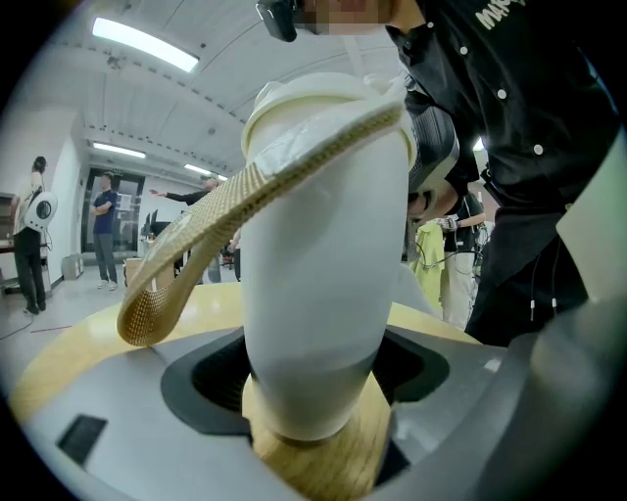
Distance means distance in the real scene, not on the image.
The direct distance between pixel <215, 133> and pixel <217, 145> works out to 0.43 metres.
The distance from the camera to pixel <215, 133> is 2.14 metres.
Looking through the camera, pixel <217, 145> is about 2.53 metres away.
